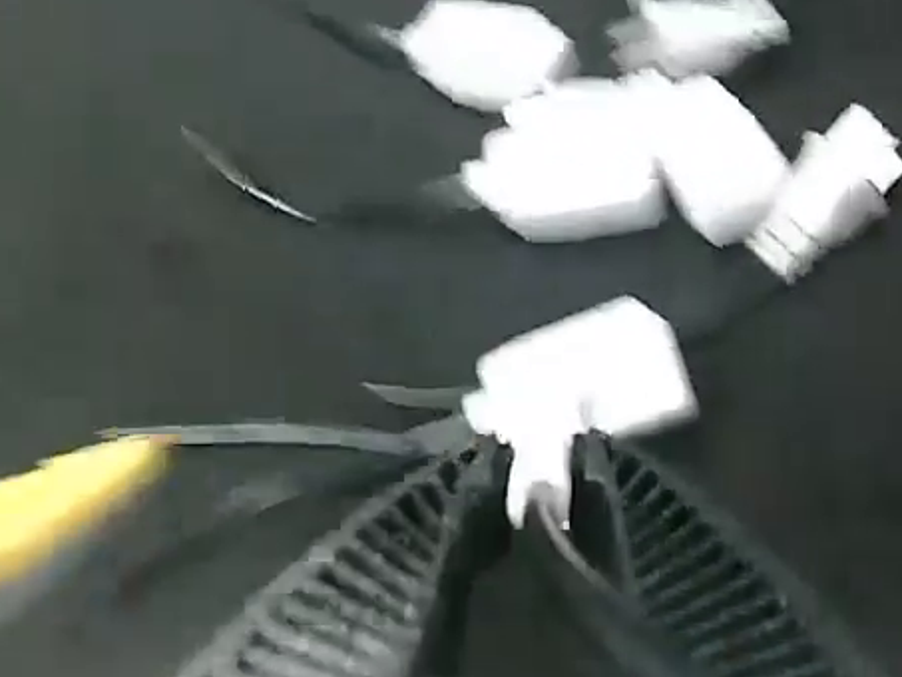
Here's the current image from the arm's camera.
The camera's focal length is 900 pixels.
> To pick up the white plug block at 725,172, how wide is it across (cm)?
4.5
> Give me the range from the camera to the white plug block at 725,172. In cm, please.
26.5
